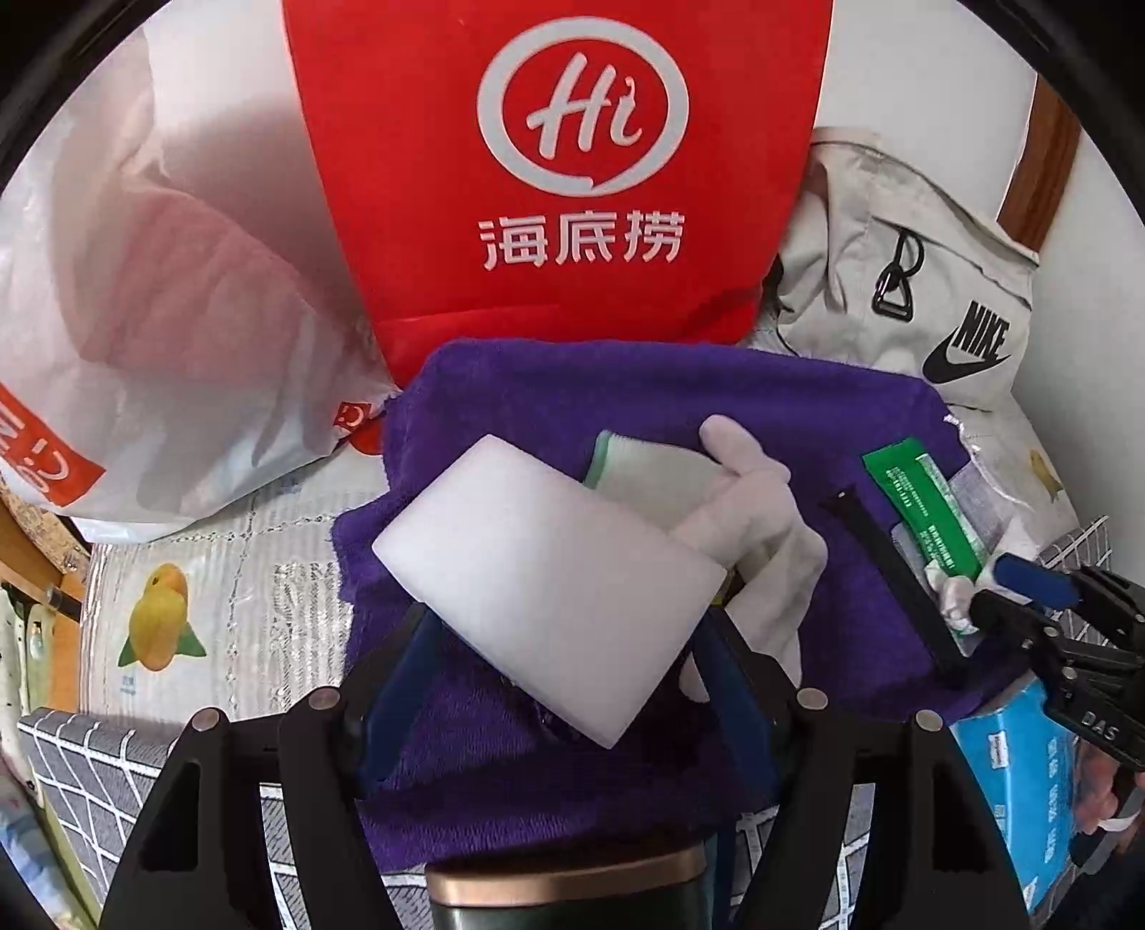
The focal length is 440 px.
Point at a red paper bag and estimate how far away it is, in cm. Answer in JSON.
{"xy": [546, 169], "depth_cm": 14.5}
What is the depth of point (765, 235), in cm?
18.4
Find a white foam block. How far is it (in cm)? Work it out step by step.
Location: (582, 601)
Edges: (484, 658), (599, 496)
Apparent span = sqrt((599 - 484)**2 + (658 - 496)**2) = 199 px
Physical span ~ 5.2 cm
Depth = focal length * physical span / apparent span = 440 * 5.2 / 199 = 11.5 cm
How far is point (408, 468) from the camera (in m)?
0.173
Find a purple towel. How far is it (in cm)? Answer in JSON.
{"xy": [491, 773], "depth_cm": 12.4}
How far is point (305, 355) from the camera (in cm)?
18.7
